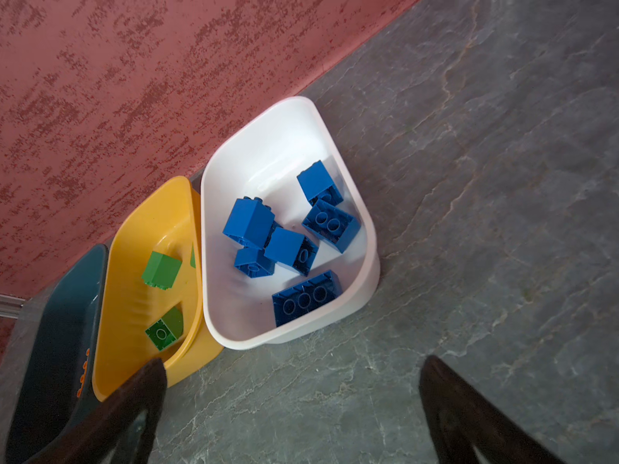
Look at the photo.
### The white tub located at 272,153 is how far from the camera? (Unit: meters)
0.352 m

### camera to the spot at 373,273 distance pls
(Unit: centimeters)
19.6 cm

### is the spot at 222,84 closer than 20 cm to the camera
no

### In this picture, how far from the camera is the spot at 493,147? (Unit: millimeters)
242 mm

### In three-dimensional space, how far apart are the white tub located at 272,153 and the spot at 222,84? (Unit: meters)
0.153 m

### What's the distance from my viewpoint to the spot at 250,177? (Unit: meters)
0.363 m

